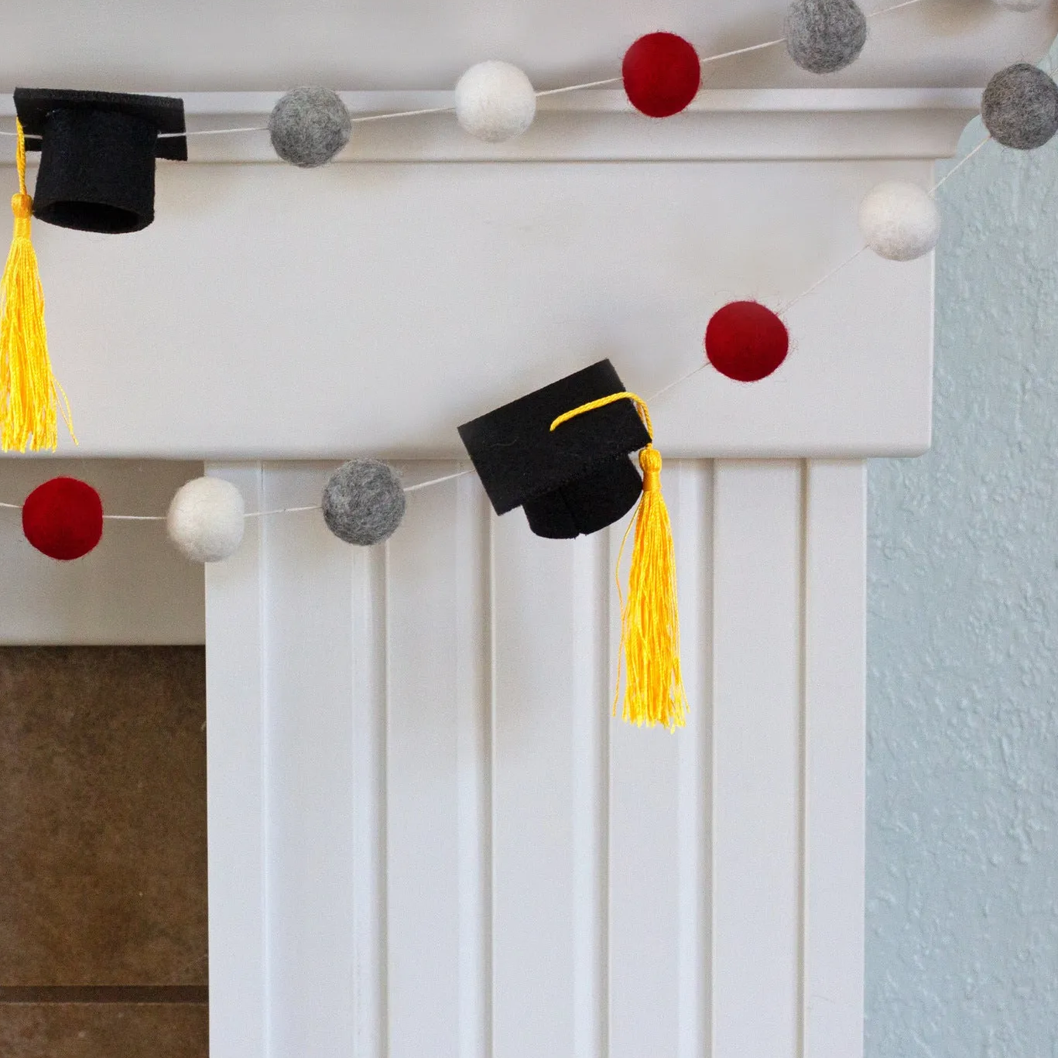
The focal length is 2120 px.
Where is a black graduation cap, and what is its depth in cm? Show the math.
Pixel: (563, 453)
Opposite edges: (480, 478), (646, 429)
Apparent size = sqrt((646 - 480)**2 + (478 - 429)**2) = 173 px
True size ~ 5.1 cm
Depth = focal length * true size / apparent size = 2120 * 5.1 / 173 = 62.5 cm
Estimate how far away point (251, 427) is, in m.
0.65
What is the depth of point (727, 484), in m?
0.67
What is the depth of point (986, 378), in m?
0.85
